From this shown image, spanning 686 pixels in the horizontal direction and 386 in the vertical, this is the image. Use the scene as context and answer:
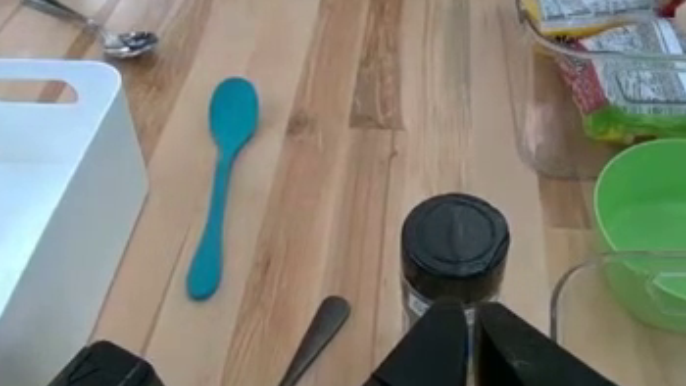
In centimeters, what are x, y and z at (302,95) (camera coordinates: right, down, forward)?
(-2.9, -7.4, 49.0)

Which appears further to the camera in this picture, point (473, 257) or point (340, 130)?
point (340, 130)

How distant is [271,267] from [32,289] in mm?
129

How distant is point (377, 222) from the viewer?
1.308 ft

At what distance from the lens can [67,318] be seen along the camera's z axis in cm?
33.1

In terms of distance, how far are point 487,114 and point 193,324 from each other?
0.25m

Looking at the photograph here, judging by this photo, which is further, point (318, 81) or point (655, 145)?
point (318, 81)

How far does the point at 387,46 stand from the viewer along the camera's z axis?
1.720ft

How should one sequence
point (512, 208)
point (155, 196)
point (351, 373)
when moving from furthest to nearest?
point (155, 196) > point (512, 208) > point (351, 373)

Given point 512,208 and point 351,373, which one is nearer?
point 351,373

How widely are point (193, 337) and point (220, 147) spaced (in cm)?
14.6

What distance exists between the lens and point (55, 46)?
1.815 ft

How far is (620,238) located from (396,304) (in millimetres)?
140

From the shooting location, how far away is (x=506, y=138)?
44.3 centimetres

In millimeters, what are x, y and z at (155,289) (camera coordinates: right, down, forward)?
(-107, 56, 377)

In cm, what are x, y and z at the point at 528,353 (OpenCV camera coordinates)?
(2.4, 2.0, 7.8)

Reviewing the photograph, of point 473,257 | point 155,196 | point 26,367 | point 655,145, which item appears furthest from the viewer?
point 155,196

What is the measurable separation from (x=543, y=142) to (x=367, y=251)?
0.508ft

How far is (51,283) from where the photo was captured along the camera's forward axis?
31.2cm

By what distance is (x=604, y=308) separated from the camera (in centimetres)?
34.3

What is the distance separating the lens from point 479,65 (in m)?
0.50

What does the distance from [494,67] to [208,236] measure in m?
0.26

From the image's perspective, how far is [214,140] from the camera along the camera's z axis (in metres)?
0.46
